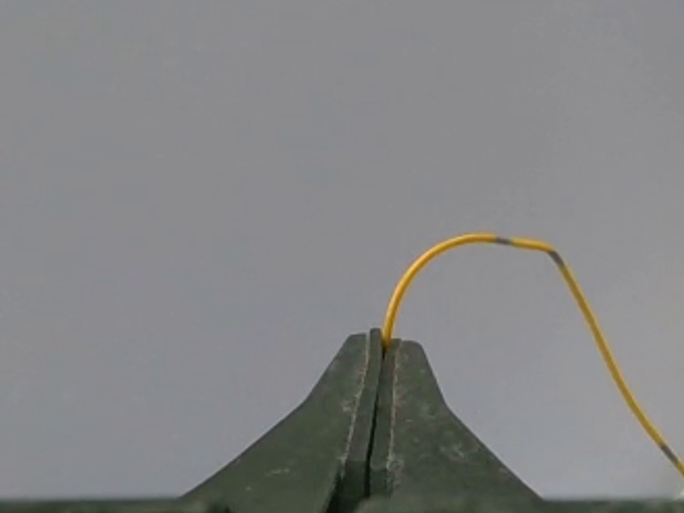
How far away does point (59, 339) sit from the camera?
0.69m

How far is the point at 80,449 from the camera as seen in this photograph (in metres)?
0.71

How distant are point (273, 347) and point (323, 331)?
48 mm

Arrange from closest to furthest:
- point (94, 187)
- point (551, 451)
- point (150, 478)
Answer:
point (94, 187) → point (150, 478) → point (551, 451)

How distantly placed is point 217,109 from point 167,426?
0.28 meters

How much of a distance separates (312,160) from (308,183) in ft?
0.07

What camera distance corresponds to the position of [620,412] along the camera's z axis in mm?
877

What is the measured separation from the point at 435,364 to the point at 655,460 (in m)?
0.31

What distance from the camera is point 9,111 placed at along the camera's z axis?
0.65 m

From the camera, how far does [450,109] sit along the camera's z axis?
0.77 m

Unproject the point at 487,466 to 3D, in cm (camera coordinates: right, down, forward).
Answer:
(1.6, 2.2, 8.5)

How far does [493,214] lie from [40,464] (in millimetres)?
465

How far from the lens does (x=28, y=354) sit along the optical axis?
0.69 metres

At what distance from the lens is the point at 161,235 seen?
2.300 feet

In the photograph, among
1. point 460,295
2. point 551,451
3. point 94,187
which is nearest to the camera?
point 94,187

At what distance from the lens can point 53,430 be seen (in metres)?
0.70

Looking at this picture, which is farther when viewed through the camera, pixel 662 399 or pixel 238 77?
pixel 662 399

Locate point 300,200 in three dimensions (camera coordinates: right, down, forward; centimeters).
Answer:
(-3.6, -5.0, 73.2)

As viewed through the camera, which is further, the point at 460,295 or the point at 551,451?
the point at 551,451

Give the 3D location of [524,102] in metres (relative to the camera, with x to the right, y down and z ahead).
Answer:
(0.181, -0.151, 0.790)

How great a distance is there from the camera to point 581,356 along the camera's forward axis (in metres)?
0.85

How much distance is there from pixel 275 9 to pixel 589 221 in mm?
383
